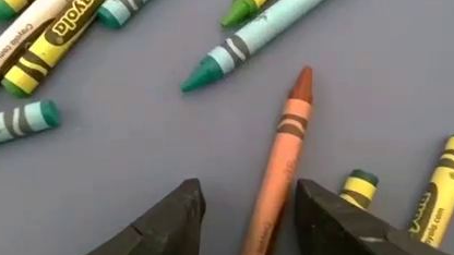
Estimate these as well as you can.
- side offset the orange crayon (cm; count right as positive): 0.7
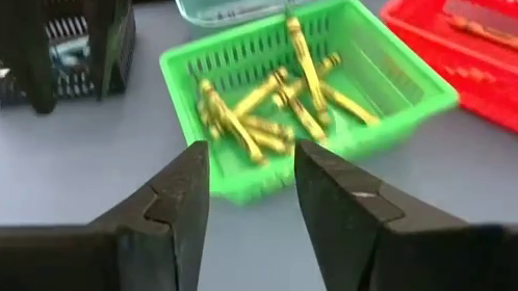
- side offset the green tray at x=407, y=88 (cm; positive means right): 11.0
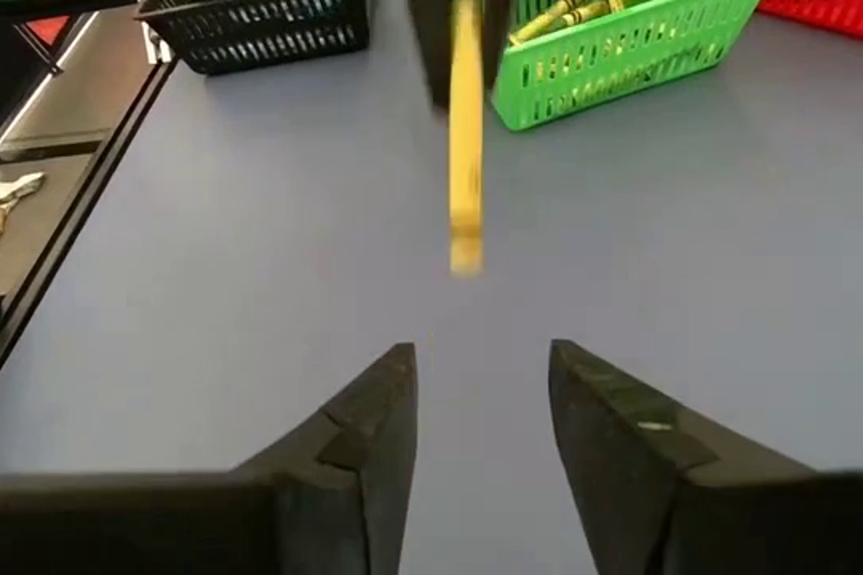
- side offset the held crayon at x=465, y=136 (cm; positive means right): -0.2
